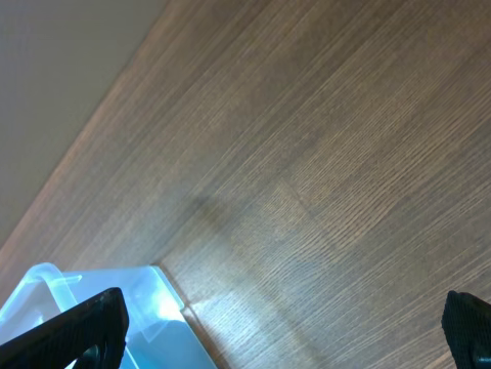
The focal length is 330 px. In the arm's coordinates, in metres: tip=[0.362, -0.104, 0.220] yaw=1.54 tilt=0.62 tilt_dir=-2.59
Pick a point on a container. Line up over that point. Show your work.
Container: at (164, 344)
Going straight down, the gripper lands at: (387, 239)
Gap right in the picture ≈ -0.217 m
Gap up in the picture ≈ -0.112 m
Picture right, in the arm's axes = (cos(yaw), sin(yaw)) = (cos(1.54), sin(1.54)) = (0.031, 1.000)
Picture up, in the arm's axes = (-sin(yaw), cos(yaw)) = (-1.000, 0.031)
Move = gap right * picture right + gap up * picture up = -0.217 * (0.031, 1.000) + (-0.112) * (-1.000, 0.031) = (0.105, -0.220) m
Target = tip + move = (0.362, -0.104) + (0.105, -0.220) = (0.467, -0.324) m
Distance to move = sqrt(0.105^2 + (-0.220)^2) = 0.244 m
Lined up to begin with (within 0.02 m)? 0.244 >= 0.02, so no
